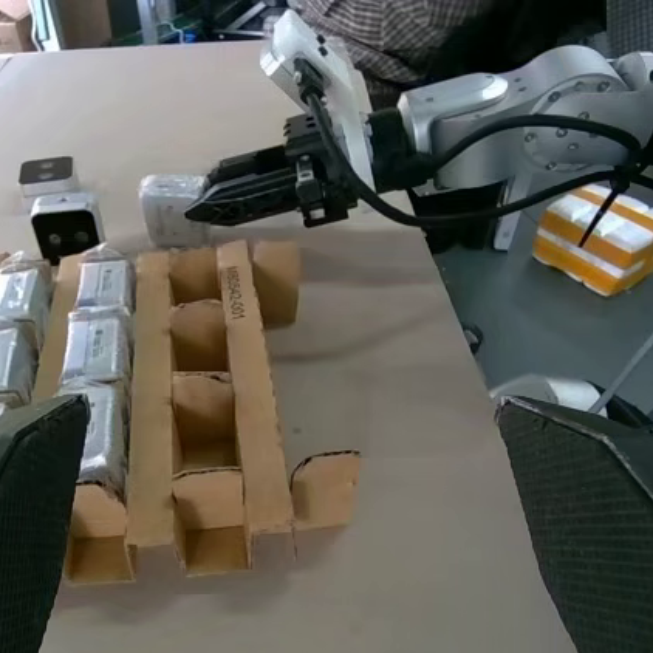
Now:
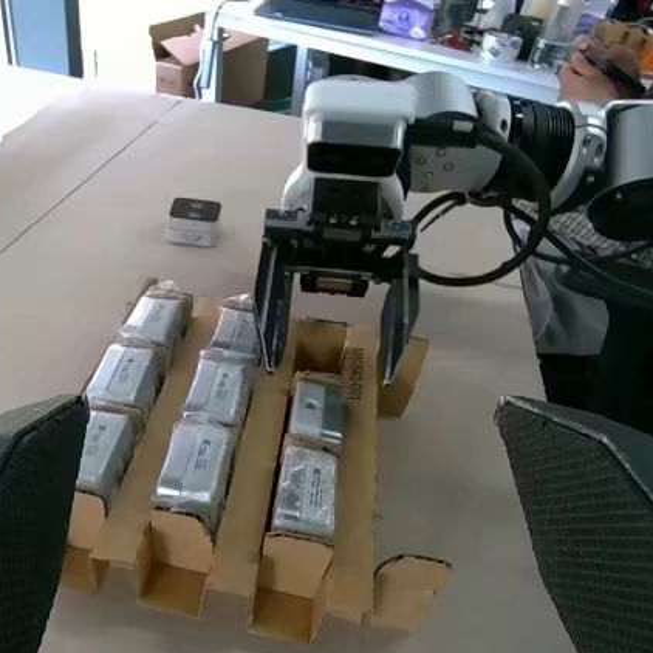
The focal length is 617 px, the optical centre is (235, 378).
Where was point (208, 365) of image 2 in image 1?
[78, 327]
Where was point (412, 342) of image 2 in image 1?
[283, 246]
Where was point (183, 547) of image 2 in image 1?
[94, 516]
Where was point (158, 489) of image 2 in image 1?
hidden
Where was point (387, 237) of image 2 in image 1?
moved
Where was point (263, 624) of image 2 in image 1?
[199, 564]
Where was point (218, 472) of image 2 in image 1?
[110, 432]
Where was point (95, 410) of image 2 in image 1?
out of view
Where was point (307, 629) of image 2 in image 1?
[243, 555]
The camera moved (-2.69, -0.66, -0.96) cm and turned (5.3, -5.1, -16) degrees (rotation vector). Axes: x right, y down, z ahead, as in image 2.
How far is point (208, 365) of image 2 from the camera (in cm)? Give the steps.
Same point in image 1: (78, 327)
Lens distortion: small
With the camera's turn undone = (78, 327) rotated by (-5.3, 5.1, 16) degrees = (147, 351)
Shift in x = 147 − 208 = -61 px
Pixels from centre = 147 − 235 = -88 px
Depth = (focal length × move right − pixels from centre × move ahead) / shift = (617 × (-2.69) − (-88) × (-0.96)) / (-61) = (-1659.73 − 84.48) / (-61) = -1744.21 / (-61) = 28.6 cm
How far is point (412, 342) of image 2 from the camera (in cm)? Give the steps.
Same point in image 1: (283, 246)
Lens distortion: small
With the camera's turn undone = (283, 246) rotated by (-5.3, 5.1, 16) degrees = (364, 328)
Shift in x = 364 − 412 = -48 px
Pixels from centre = 364 − 235 = 129 px
Depth = (focal length × move right − pixels from centre × move ahead) / shift = (617 × (-2.69) − 129 × (-0.96)) / (-48) = (-1659.73 − (-123.84)) / (-48) = -1535.89 / (-48) = 32.0 cm
